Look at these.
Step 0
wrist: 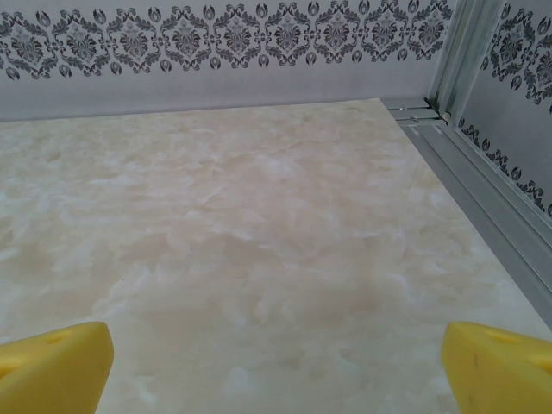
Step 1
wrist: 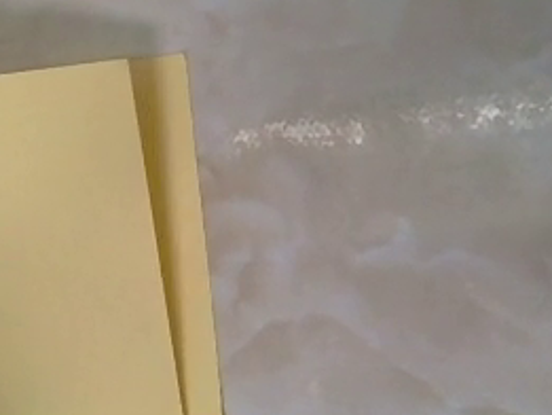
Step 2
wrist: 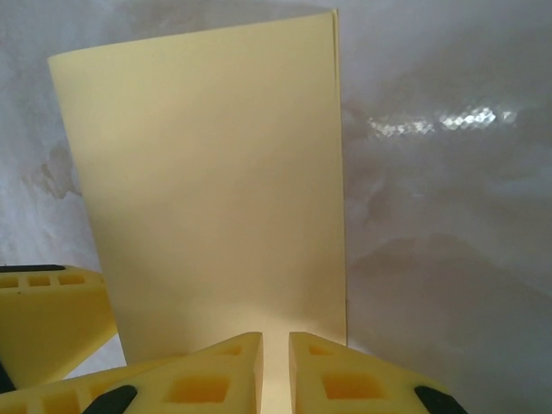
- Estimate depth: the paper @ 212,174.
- 96 millimetres, roughly.
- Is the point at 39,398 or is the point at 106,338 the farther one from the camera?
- The point at 106,338, it's more distant.
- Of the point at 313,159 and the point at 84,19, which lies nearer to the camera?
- The point at 313,159 is closest.
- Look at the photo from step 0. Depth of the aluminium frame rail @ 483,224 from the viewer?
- It's roughly 271 millimetres from the lens.
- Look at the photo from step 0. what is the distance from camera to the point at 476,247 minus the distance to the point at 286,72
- About -154 millimetres.
